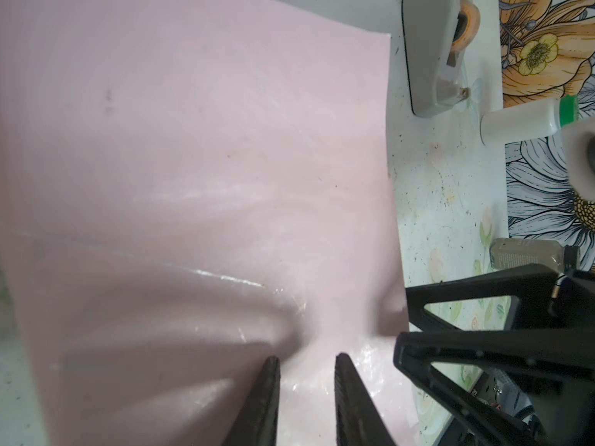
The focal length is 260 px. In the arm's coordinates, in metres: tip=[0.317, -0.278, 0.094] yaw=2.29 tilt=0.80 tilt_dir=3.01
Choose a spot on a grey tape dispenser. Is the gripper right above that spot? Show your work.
Grey tape dispenser: at (428, 60)
Spot straight below the gripper: (296, 366)
Gap right in the image ≈ 0.203 m
Gap up in the image ≈ 0.212 m
Image right, in the arm's axes = (cos(yaw), sin(yaw)) = (cos(2.29), sin(2.29)) = (-0.659, 0.752)
Image up, in the arm's axes = (-sin(yaw), cos(yaw)) = (-0.752, -0.659)
Move = gap right · image right + gap up · image up = 0.203 · (-0.659, 0.752) + 0.212 · (-0.752, -0.659) = (-0.293, 0.013) m
New position = tip + move = (0.317, -0.278) + (-0.293, 0.013) = (0.024, -0.265) m
Distance to move = √((-0.293)² + 0.013²) = 0.293 m
Lined up (within 0.02 m)? 0.293 ≥ 0.02, so no
